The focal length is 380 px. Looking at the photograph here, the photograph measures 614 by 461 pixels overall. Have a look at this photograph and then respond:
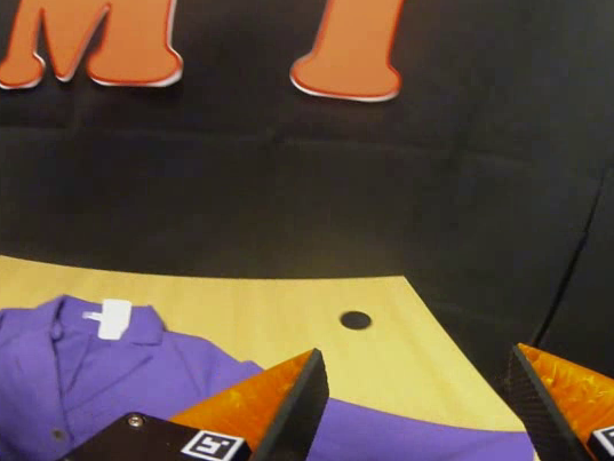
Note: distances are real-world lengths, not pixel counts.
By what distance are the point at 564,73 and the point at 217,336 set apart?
0.758m

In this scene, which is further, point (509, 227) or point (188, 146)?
point (509, 227)

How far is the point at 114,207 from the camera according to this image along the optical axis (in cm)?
57.7

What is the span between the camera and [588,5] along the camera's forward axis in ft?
1.243

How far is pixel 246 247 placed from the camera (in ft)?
2.145

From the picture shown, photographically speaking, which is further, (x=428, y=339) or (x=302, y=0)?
(x=428, y=339)

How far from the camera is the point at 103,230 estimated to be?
1.981 feet

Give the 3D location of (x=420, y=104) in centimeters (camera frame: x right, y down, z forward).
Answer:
(16.6, -21.8, 50.9)

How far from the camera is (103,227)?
599 millimetres

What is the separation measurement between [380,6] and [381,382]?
0.584 meters

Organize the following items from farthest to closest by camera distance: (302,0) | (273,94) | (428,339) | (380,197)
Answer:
(380,197), (428,339), (273,94), (302,0)

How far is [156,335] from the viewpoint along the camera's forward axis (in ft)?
1.644

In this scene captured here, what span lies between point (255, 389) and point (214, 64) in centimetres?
46.6

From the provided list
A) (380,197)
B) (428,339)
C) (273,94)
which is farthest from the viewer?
(380,197)

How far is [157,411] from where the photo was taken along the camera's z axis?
0.357m

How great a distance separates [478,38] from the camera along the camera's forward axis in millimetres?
441

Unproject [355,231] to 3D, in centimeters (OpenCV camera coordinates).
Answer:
(8.5, 0.3, 65.4)

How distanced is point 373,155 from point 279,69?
21.2 centimetres

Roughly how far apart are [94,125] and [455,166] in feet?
1.979

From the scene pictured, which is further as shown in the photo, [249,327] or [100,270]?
[100,270]

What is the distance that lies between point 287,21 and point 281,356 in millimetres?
520

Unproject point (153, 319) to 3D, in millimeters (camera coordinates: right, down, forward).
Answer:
(-251, 160, 536)

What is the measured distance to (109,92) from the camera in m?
0.449
